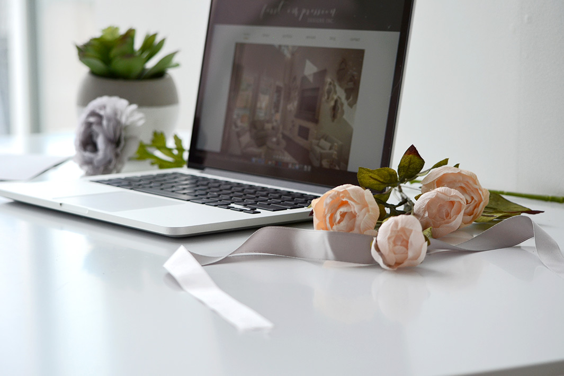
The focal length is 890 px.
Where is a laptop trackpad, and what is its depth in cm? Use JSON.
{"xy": [116, 201], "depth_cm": 82.0}
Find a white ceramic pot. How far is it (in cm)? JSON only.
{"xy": [139, 95], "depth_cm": 115.9}
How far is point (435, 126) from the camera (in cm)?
106.4
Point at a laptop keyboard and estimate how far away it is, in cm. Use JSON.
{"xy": [214, 191], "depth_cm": 87.2}
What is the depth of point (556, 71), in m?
0.941
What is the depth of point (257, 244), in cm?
69.6
